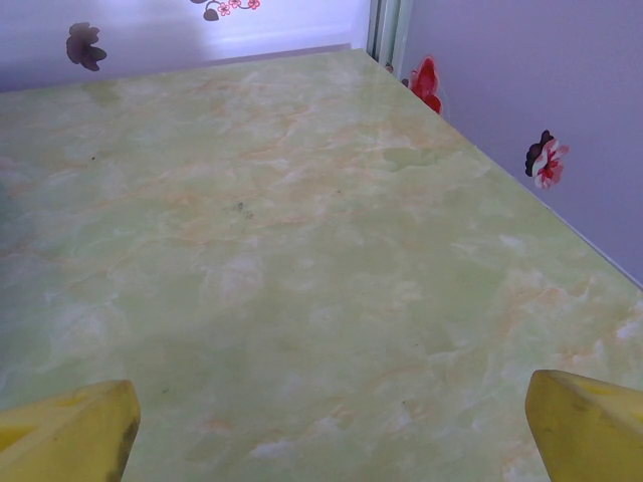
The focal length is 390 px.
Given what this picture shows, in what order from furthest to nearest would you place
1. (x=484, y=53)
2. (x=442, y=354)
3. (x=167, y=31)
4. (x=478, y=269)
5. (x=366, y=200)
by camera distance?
(x=167, y=31) > (x=484, y=53) > (x=366, y=200) > (x=478, y=269) > (x=442, y=354)

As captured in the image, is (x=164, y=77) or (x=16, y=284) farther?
(x=164, y=77)

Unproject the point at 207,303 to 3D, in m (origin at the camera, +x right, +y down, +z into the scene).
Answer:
(-0.058, 0.031, 0.195)

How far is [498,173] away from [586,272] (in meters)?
0.09

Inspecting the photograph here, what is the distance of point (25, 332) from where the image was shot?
181 mm

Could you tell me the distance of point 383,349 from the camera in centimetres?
18.1

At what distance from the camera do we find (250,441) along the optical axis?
0.498 feet

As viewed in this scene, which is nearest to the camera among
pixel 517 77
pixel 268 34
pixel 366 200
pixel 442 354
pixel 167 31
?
pixel 442 354

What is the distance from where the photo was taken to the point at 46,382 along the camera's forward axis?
0.542 feet

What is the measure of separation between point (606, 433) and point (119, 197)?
0.866 feet

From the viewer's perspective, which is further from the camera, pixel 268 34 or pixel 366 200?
pixel 268 34

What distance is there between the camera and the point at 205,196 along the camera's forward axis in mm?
252

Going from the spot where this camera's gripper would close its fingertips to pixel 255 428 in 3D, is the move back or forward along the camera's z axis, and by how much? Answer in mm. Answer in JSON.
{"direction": "forward", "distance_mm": 62}

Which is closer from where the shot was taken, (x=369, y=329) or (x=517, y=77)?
(x=369, y=329)

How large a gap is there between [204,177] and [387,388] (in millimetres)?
181

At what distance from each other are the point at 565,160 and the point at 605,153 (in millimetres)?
32

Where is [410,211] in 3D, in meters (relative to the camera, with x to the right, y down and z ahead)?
(0.054, -0.019, 0.248)

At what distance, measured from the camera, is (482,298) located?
20.3 centimetres

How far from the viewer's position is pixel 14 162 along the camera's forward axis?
0.27 m

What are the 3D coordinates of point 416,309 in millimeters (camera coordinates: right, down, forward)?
(46, 34, 196)

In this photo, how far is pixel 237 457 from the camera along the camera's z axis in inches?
5.82

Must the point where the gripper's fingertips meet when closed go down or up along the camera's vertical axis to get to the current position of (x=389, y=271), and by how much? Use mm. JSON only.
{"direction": "up", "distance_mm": 20}

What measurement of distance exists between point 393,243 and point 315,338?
0.08m

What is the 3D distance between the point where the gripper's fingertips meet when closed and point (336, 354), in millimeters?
87

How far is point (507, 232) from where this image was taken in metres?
0.24

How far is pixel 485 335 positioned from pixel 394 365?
0.05 metres

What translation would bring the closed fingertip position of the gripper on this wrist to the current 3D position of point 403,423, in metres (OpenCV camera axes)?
(0.030, 0.037, 0.065)
